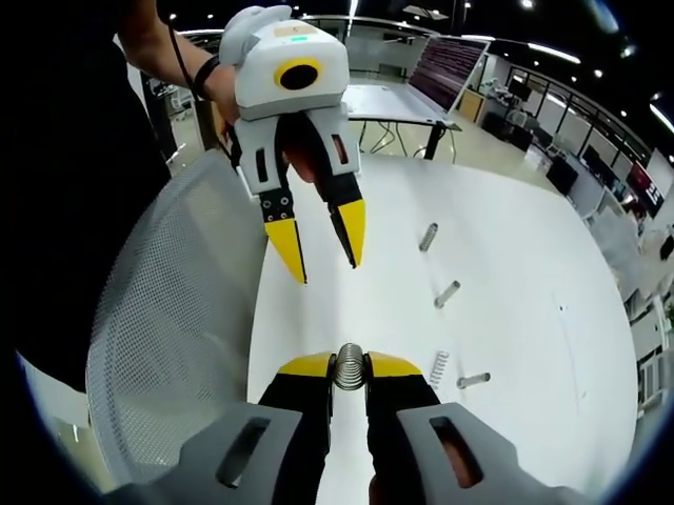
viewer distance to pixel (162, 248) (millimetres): 200
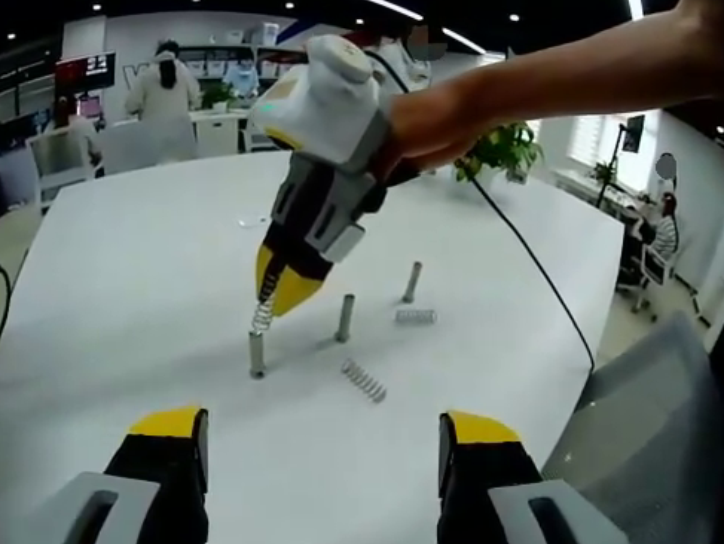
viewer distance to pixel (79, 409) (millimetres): 186
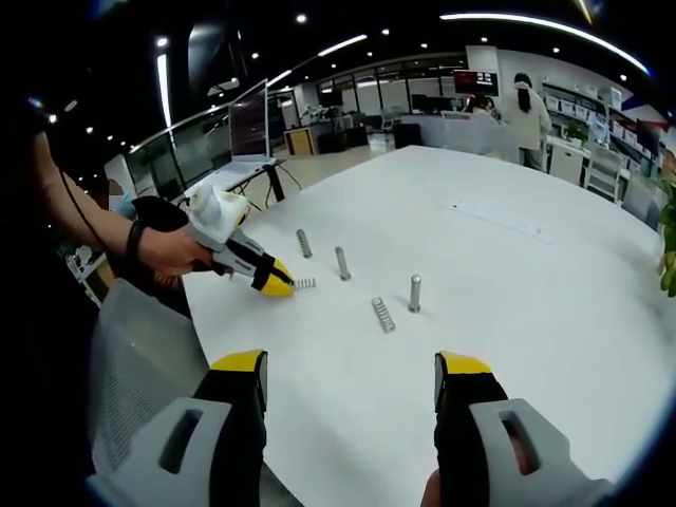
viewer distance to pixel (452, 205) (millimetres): 493
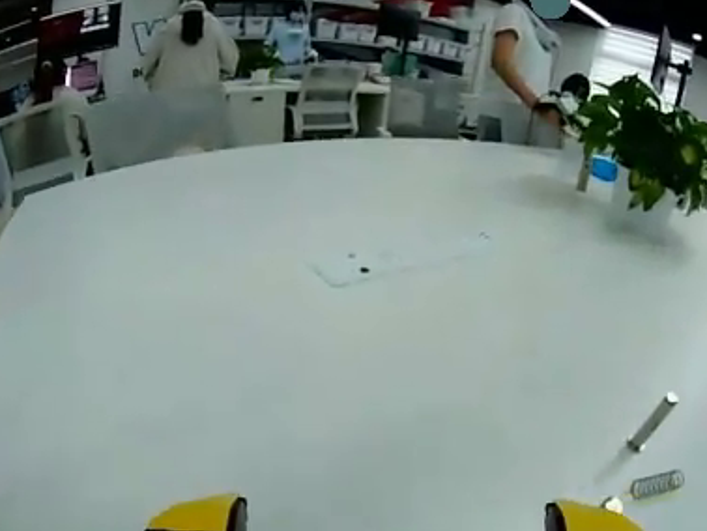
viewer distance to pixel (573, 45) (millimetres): 4871
